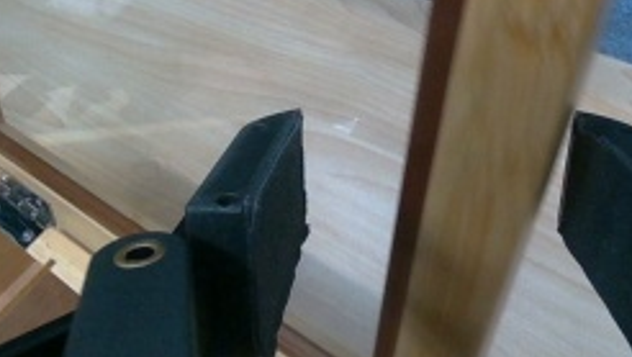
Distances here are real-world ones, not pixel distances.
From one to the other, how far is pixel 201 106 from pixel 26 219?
137 millimetres

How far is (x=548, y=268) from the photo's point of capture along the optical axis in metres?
0.249

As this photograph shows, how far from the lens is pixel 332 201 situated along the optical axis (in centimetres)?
29.1

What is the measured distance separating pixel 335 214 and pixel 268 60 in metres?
0.123

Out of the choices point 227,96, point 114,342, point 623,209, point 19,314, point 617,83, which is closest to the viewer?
point 114,342

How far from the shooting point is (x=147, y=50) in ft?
1.260

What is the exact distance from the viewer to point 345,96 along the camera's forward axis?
12.92 inches

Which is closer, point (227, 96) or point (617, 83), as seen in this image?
point (617, 83)

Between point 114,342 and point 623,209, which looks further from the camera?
point 623,209

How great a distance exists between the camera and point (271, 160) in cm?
8.7

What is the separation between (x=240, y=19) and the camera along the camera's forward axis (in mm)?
384

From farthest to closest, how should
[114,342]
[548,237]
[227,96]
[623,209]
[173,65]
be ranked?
[173,65] → [227,96] → [548,237] → [623,209] → [114,342]

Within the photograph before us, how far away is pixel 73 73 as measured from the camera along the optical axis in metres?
0.385

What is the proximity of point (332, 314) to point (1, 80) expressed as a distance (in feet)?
0.937

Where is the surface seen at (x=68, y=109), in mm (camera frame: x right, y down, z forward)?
(-154, -44, 366)

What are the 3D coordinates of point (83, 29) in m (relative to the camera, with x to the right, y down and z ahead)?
(-0.163, -0.107, 0.408)

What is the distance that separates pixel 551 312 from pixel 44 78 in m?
0.341

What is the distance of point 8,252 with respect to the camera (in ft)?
0.932

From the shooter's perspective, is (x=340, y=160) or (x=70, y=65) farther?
(x=70, y=65)

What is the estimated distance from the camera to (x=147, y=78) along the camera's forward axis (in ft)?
1.208

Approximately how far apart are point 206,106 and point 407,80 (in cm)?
12.2

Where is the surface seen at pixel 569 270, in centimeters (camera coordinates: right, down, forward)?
(11.5, 4.2, 24.6)

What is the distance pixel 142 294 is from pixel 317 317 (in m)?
0.203
